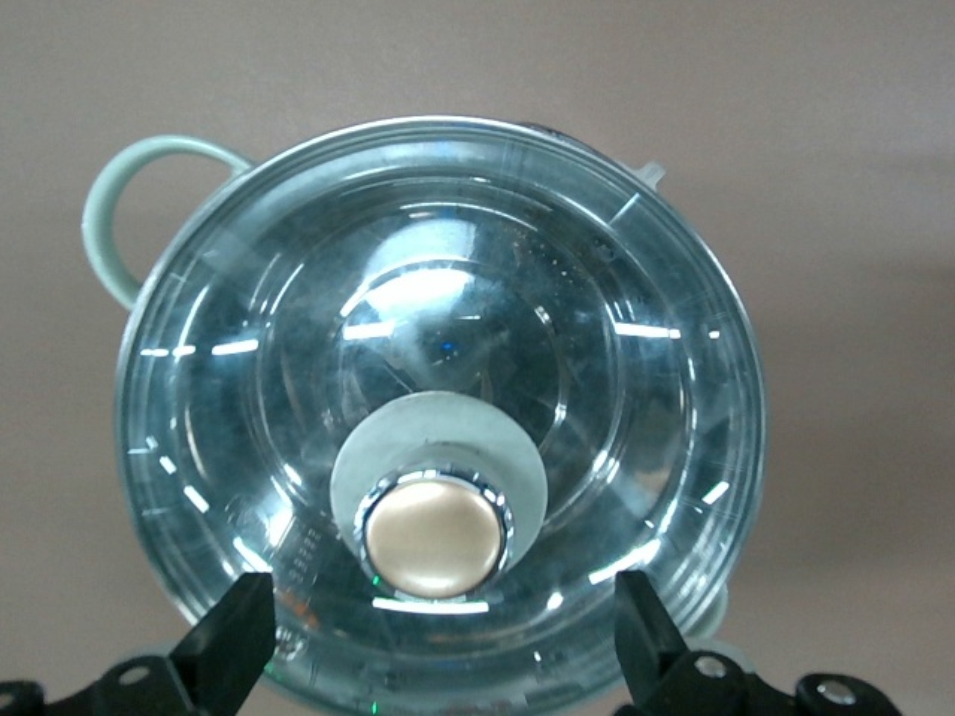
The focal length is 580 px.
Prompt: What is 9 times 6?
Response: 54

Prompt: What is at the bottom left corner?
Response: A black gripper finger

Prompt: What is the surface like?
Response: It is a plain, smooth brownish-grey surface.

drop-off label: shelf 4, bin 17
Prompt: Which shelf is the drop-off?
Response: Shelf 4

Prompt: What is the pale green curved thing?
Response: It is a loop-shaped handle on the side of the container.

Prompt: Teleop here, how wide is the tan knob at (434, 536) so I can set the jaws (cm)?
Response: 3.8

